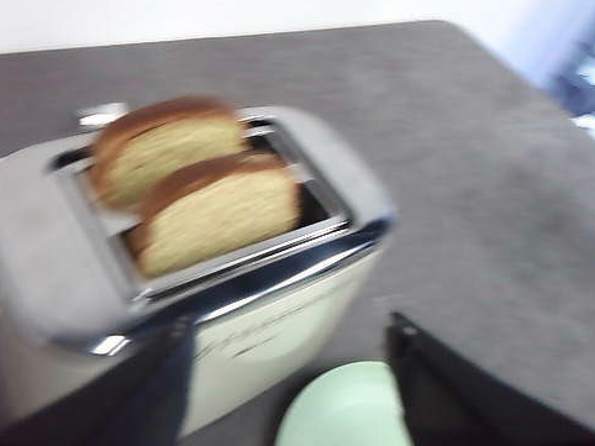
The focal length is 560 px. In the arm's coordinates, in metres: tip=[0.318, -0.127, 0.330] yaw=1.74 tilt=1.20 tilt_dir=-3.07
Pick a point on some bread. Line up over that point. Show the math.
Bread: at (216, 211)
Spot straight below the gripper: below the image
Gap right in the image ≈ -0.016 m
Gap up in the image ≈ 0.153 m
Image right, in the arm's axes = (cos(yaw), sin(yaw)) = (cos(1.74), sin(1.74)) = (-0.168, 0.986)
Image up, in the arm's axes = (-sin(yaw), cos(yaw)) = (-0.986, -0.168)
Move = gap right × image right + gap up × image up = -0.016 × (-0.168, 0.986) + 0.153 × (-0.986, -0.168) = (-0.148, -0.041) m
Goal = tip + move = (0.318, -0.127) + (-0.148, -0.041) = (0.170, -0.168) m
Distance to move = √((-0.148)² + (-0.041)²) = 0.154 m
Lined up before moving (within 0.02 m)? 0.154 ≥ 0.02, so no
